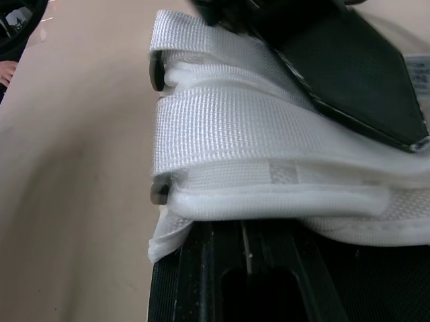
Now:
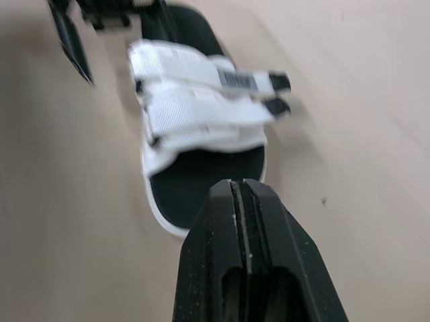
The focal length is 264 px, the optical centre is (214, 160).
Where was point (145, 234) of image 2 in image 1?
out of view
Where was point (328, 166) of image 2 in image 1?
out of view
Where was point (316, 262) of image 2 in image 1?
on the gripper
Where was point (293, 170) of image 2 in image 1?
out of view
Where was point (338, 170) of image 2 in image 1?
out of view
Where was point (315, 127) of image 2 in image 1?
out of view
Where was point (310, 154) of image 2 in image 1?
out of view
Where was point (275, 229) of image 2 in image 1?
on the gripper
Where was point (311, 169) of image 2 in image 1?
out of view
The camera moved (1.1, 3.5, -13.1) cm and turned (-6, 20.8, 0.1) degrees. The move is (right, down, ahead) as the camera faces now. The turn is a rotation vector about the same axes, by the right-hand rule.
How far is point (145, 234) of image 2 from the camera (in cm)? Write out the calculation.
In image 1: out of view, so can't triangulate
Depth by eye ≈ 17.7 cm
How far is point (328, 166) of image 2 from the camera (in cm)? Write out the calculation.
In image 1: out of view, so can't triangulate
Depth by eye ≈ 21.9 cm
